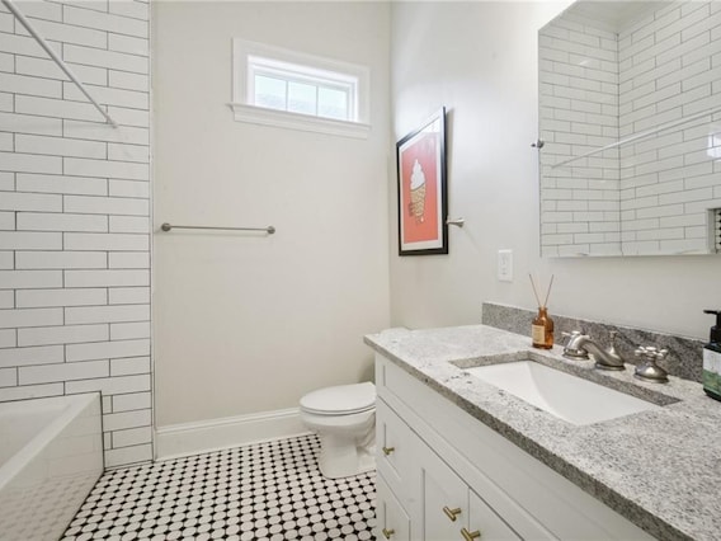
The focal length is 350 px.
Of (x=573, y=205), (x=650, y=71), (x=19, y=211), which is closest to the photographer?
(x=650, y=71)

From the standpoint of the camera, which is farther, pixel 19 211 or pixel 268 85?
pixel 268 85

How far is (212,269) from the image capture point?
2.15 metres

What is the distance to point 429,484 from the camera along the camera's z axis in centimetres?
89

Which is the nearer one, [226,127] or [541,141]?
[541,141]

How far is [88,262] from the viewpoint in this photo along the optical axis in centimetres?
187

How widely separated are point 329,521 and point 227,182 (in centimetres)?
185

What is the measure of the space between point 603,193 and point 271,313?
1.86 meters

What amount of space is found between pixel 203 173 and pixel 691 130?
2166 mm

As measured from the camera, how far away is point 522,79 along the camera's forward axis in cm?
130

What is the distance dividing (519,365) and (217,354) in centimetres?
176

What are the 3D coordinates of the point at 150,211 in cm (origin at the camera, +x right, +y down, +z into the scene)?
(-112, -32, 196)

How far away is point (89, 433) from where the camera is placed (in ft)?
5.79

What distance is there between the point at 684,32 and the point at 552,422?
37.5 inches

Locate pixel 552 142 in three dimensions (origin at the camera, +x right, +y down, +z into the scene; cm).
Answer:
(65, -43, 117)

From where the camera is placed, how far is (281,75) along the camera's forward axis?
233cm

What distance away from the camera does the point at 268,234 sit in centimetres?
224

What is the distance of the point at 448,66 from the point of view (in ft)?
5.82

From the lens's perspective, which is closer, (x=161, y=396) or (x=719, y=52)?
(x=719, y=52)

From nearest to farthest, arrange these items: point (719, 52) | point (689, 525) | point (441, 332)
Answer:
point (689, 525) → point (719, 52) → point (441, 332)

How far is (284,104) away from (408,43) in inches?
34.3

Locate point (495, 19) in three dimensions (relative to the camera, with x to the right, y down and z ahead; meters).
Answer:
(0.56, -1.03, 1.43)

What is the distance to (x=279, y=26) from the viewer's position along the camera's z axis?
2.26 metres
